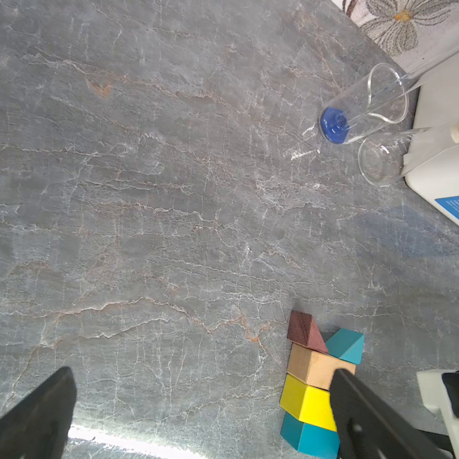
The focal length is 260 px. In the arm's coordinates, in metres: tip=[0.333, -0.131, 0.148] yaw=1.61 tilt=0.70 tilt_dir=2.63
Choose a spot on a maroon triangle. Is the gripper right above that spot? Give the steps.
Maroon triangle: at (303, 333)
Going straight down, the gripper lands at: (134, 316)
Error right in the picture ≈ 0.157 m
Error up in the picture ≈ -0.021 m
Picture right, in the arm's axes = (cos(yaw), sin(yaw)) = (cos(1.61), sin(1.61)) = (-0.039, 0.999)
Picture up, in the arm's axes = (-sin(yaw), cos(yaw)) = (-0.999, -0.039)
Move = error right * picture right + error up * picture up = 0.157 * (-0.039, 0.999) + (-0.021) * (-0.999, -0.039) = (0.015, 0.158) m
Target = tip + move = (0.333, -0.131) + (0.015, 0.158) = (0.348, 0.027) m
Distance to move = sqrt(0.015^2 + 0.158^2) = 0.159 m
Lined up (within 0.02 m)? 0.159 >= 0.02, so no
